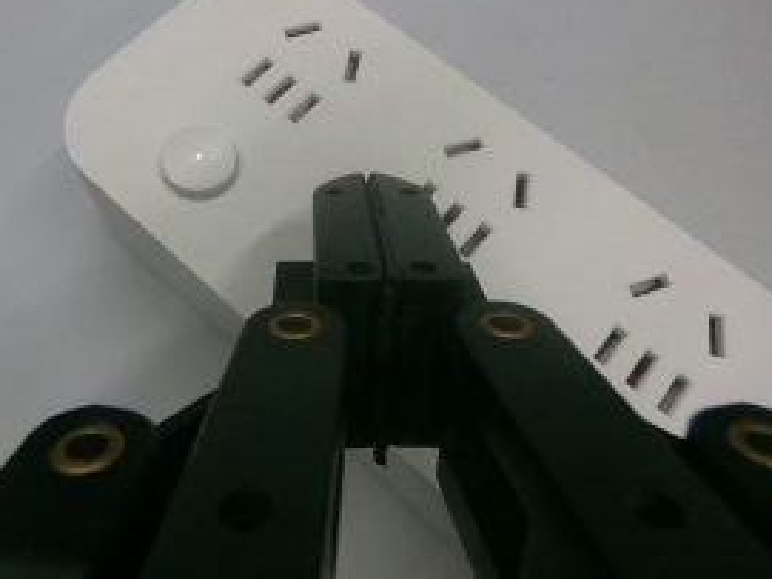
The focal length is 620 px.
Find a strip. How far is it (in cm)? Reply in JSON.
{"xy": [574, 229], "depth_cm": 11.6}
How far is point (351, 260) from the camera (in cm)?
8.4
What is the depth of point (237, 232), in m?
0.113
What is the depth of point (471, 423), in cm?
7.3
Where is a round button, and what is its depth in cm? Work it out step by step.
Location: (200, 161)
Endpoints: (160, 164), (237, 164)
Size in the image = 237 − 160 = 77 px
Real size ≈ 1.4 cm
Depth = focal length × real size ÷ size in the image = 620 × 1.4 ÷ 77 = 11.3 cm
